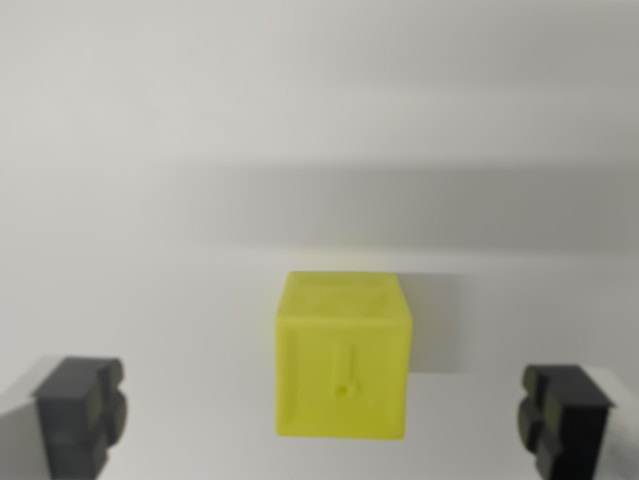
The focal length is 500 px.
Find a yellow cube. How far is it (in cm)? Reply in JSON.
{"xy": [344, 322], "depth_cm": 19.5}
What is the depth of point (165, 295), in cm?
24.9
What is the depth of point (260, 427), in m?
0.267
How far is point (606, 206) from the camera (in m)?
0.232
